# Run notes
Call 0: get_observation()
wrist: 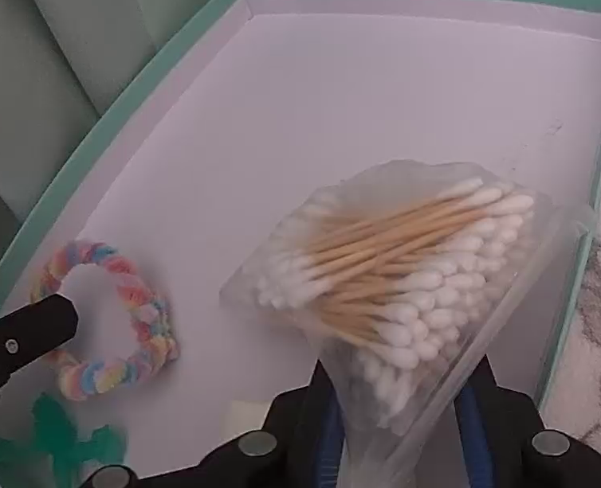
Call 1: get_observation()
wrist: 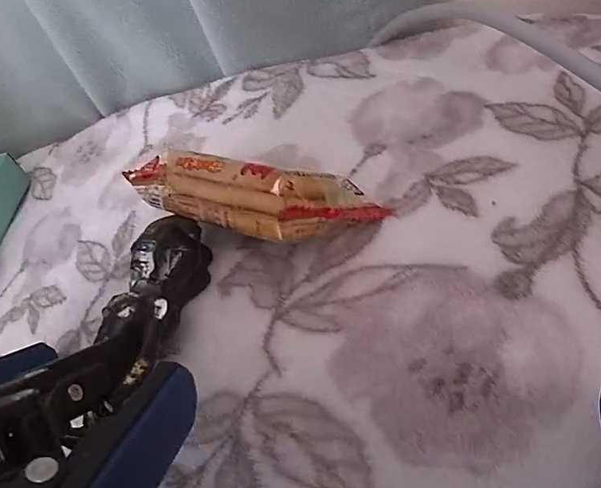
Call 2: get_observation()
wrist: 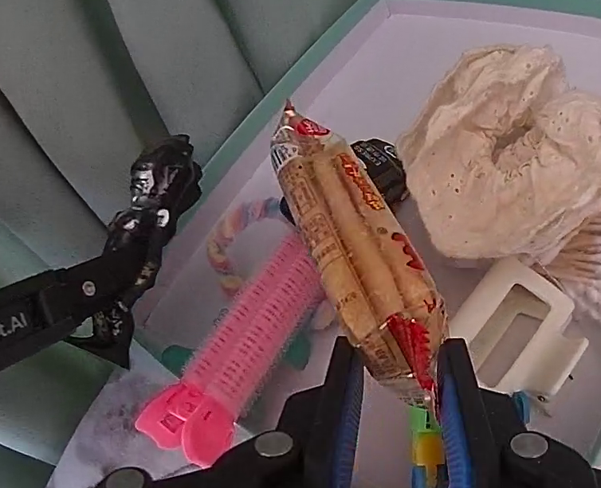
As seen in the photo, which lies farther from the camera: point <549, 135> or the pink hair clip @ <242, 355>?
pink hair clip @ <242, 355>

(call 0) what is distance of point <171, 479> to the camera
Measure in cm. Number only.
7.7

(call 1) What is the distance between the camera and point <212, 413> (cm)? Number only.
14.7

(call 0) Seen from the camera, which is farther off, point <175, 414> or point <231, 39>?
point <231, 39>

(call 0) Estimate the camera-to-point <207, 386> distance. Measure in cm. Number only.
16.9

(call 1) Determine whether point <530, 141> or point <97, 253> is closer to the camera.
point <530, 141>

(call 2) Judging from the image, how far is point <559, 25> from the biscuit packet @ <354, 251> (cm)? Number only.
22.2

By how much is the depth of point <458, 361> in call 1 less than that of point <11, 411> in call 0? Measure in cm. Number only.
7.3

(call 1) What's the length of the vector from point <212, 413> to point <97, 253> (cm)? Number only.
11.2

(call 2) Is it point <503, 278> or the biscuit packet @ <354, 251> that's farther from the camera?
point <503, 278>

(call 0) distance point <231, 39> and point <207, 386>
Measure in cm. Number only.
21.7

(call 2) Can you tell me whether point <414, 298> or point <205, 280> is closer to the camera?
point <414, 298>

